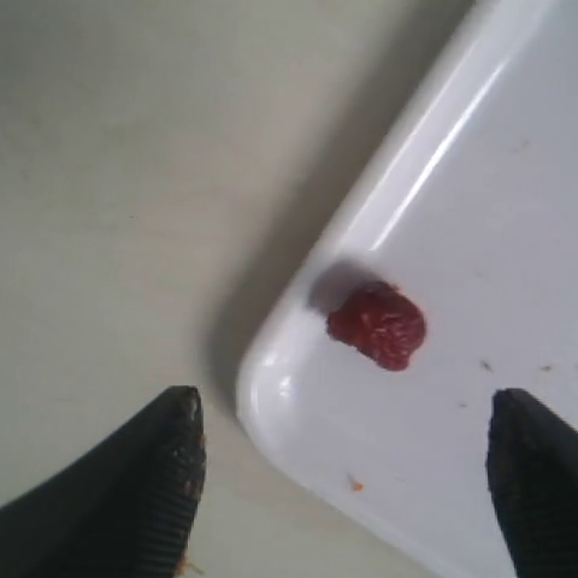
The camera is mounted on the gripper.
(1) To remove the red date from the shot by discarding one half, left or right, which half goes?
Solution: right
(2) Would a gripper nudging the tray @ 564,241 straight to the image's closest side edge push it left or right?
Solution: right
